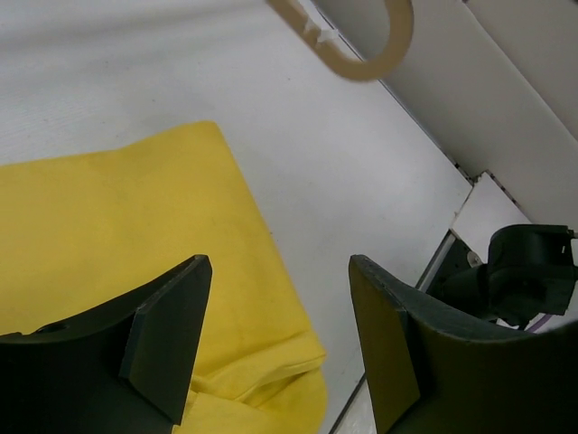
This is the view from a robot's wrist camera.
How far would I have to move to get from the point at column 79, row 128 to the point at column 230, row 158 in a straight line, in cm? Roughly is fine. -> 14 cm
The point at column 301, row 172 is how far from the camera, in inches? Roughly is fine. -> 17 in
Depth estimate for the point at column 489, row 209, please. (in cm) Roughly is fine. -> 58 cm
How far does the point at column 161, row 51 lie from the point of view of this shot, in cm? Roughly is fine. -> 40 cm
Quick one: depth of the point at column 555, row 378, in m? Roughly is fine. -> 0.04 m
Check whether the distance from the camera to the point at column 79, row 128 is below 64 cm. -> Yes
